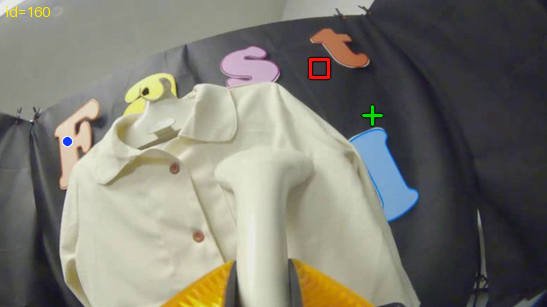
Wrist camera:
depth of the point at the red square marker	78.2 cm.
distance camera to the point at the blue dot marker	61.0 cm.
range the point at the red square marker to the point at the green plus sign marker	27.2 cm.
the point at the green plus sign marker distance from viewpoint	70.0 cm.
